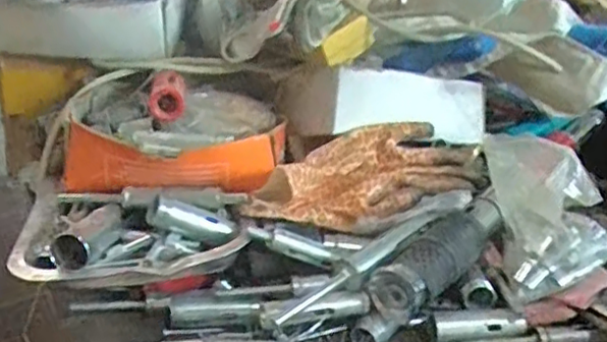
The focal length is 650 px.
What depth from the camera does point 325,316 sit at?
465 millimetres

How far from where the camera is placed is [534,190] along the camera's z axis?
1.760 ft

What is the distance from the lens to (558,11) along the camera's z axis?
2.098ft

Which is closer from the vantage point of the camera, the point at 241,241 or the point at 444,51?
the point at 241,241

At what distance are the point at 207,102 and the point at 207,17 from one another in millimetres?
134

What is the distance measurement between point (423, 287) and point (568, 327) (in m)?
0.118

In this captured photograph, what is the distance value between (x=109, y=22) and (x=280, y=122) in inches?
8.74

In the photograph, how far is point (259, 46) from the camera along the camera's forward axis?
0.612 metres

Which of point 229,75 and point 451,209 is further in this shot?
point 229,75

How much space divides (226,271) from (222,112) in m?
0.155

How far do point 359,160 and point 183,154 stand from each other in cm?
15.6

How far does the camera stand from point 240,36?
25.52 inches

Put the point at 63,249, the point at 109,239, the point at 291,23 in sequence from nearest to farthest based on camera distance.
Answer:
the point at 63,249
the point at 109,239
the point at 291,23

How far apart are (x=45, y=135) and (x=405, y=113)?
0.346m

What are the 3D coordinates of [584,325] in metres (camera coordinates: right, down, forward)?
(0.208, 0.114, 0.480)

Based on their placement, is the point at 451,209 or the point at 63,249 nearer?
the point at 63,249

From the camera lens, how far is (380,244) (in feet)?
1.628

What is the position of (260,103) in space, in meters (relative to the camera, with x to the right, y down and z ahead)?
(-0.041, -0.064, 0.613)

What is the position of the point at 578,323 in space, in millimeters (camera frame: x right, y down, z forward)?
(205, 113, 481)

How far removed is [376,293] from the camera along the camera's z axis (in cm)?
46.5

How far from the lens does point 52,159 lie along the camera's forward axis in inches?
24.37

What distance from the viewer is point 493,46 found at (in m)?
0.615

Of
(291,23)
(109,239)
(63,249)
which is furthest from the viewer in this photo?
(291,23)
